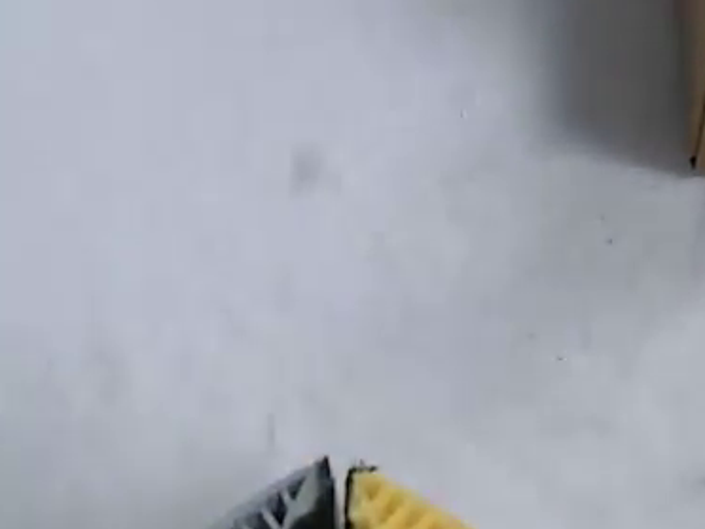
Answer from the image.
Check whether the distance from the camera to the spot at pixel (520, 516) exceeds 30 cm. No
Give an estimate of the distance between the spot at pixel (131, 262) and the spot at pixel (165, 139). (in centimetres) 4.3 cm
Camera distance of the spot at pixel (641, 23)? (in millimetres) 246 mm
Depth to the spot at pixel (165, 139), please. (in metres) 0.258 m
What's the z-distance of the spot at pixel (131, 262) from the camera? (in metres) 0.236 m
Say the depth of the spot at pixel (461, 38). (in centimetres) 25.6 cm
